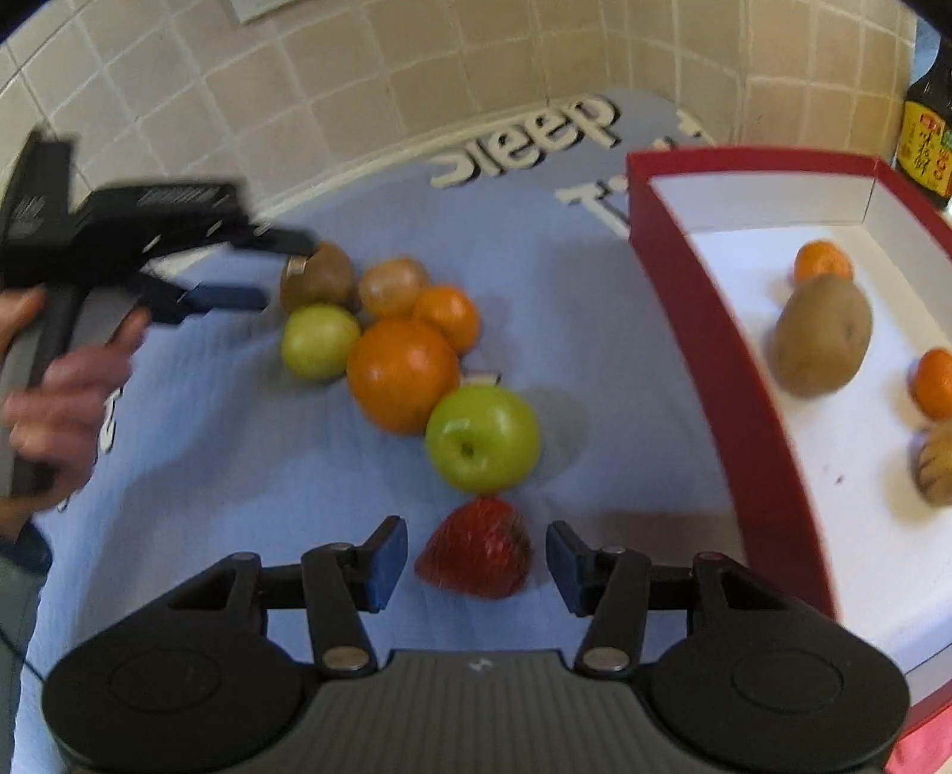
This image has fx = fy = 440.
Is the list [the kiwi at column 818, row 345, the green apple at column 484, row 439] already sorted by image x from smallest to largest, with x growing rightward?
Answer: No
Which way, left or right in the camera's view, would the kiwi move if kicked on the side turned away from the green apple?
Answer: Left
